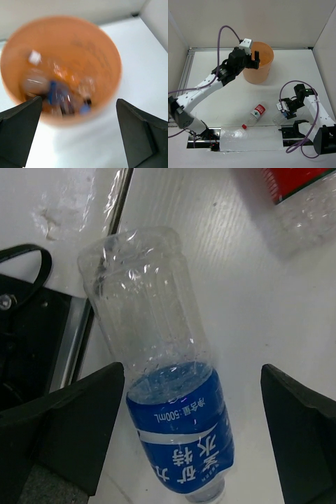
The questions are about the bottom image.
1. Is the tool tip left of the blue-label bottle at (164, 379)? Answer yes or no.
No
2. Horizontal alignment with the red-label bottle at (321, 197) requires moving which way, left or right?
Right
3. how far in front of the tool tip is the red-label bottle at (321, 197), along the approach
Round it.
13cm
